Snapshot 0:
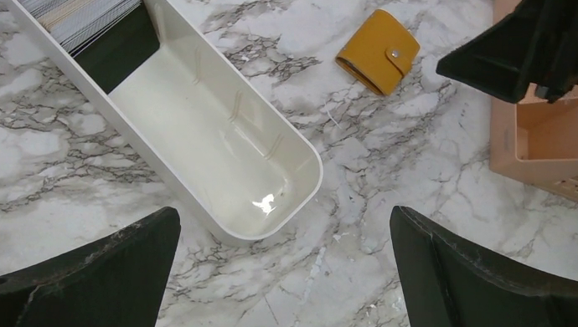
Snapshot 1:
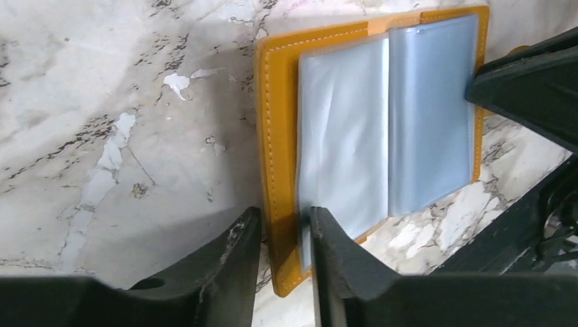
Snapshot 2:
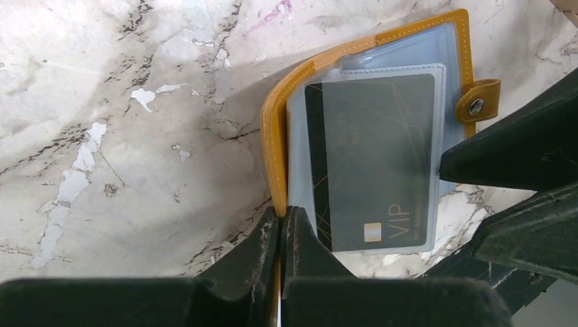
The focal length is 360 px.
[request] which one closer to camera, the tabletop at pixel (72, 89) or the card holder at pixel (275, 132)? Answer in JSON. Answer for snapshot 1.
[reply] {"value": "tabletop"}
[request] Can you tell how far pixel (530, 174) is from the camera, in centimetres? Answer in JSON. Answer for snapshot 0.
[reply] {"value_cm": 43.5}
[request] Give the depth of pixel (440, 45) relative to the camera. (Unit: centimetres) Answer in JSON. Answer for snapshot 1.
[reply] {"value_cm": 16.9}
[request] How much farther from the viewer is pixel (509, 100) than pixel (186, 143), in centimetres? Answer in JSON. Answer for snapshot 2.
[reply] {"value_cm": 9.6}
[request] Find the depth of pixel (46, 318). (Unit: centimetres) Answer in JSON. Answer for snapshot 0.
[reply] {"value_cm": 7.2}
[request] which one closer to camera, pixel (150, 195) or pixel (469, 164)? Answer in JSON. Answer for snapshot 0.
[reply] {"value": "pixel (150, 195)"}
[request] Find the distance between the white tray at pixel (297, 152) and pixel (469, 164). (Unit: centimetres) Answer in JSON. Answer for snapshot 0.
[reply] {"value_cm": 24.8}
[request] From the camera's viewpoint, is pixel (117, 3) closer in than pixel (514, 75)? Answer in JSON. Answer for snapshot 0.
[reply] {"value": false}
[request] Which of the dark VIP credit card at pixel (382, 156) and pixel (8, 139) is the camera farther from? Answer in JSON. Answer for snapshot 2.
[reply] {"value": "dark VIP credit card at pixel (382, 156)"}
